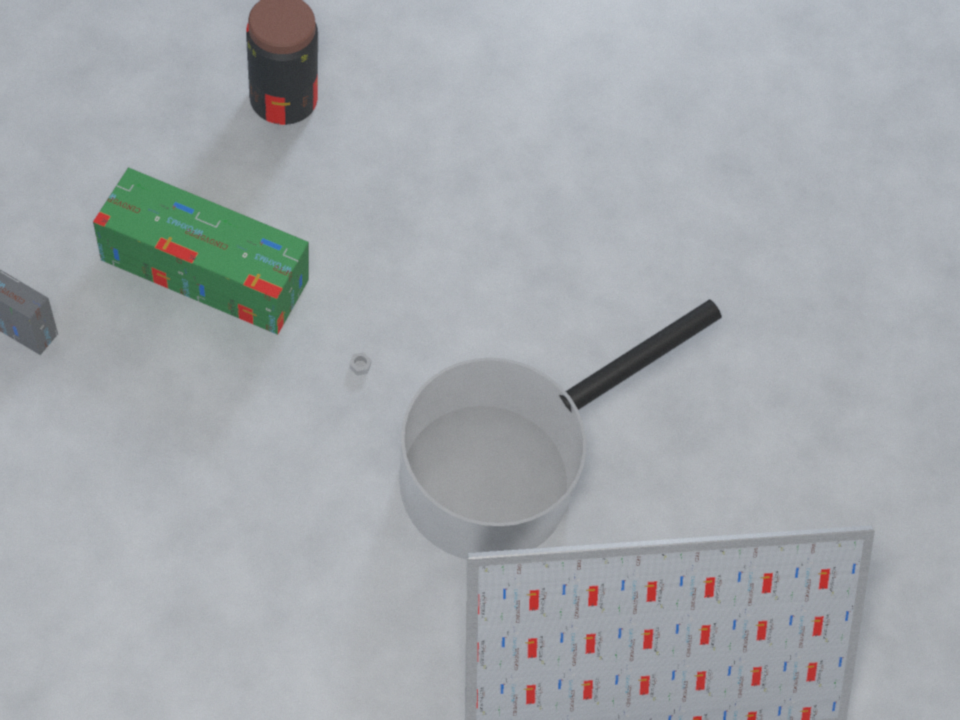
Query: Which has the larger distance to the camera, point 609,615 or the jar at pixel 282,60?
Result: The jar at pixel 282,60
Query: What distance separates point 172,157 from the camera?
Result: 5.9 feet
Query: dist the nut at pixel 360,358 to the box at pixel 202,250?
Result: 0.6 feet
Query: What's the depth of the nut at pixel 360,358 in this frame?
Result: 5.5 feet
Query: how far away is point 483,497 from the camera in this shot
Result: 5.4 feet
